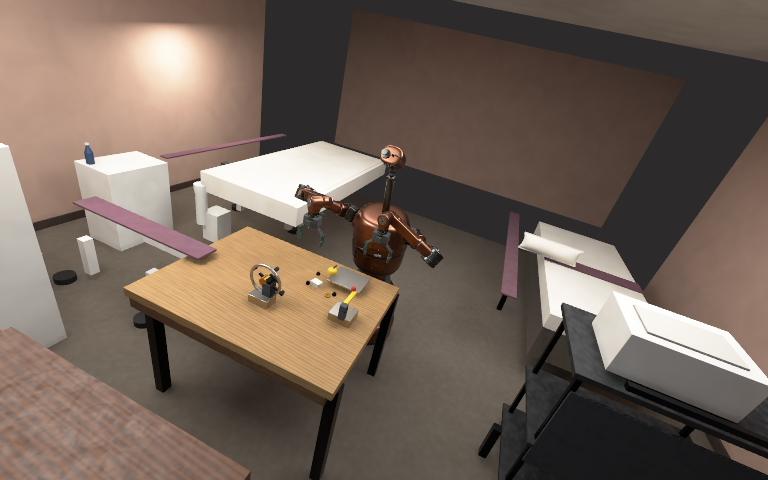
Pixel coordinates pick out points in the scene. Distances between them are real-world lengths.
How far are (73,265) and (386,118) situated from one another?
6228 millimetres

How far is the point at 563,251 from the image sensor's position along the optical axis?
10.494ft

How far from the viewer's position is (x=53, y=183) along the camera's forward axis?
3.16 metres

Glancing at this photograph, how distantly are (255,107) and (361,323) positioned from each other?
4623 millimetres

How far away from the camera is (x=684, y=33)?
2973mm

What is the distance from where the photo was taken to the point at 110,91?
333.4 cm

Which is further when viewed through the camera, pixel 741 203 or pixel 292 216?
pixel 741 203

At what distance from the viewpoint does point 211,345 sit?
1622 mm

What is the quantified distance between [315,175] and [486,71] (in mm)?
4842

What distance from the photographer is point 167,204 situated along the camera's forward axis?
3442 millimetres

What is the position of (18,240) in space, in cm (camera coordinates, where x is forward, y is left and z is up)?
(184.7, 198.7, -0.3)

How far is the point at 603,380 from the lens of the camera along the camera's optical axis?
1480 millimetres

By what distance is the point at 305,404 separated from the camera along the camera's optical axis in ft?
7.32

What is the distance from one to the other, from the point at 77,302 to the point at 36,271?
0.70m

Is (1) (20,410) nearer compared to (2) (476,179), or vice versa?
(1) (20,410)

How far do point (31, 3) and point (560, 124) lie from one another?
7.25 m

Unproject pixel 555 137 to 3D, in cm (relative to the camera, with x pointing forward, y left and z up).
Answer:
(662.8, -334.5, 199.9)

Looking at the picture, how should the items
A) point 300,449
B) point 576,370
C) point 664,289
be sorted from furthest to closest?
point 664,289 → point 300,449 → point 576,370

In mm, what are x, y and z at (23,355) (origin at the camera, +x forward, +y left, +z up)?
(1145, 1214, -389)

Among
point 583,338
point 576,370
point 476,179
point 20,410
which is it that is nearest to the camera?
point 20,410

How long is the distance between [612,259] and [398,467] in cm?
318.8

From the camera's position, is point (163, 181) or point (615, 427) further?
point (163, 181)

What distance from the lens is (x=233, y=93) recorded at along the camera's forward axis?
476.0 centimetres
